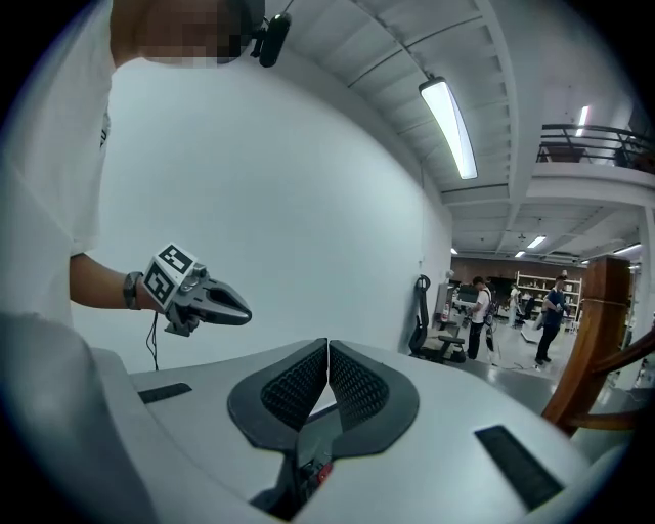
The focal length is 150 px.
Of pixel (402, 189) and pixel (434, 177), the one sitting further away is pixel (434, 177).
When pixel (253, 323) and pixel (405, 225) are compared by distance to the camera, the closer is pixel (253, 323).
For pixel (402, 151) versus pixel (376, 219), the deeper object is pixel (402, 151).
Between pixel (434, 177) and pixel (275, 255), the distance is 2.5 m.
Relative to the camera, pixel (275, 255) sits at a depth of 0.6 m.
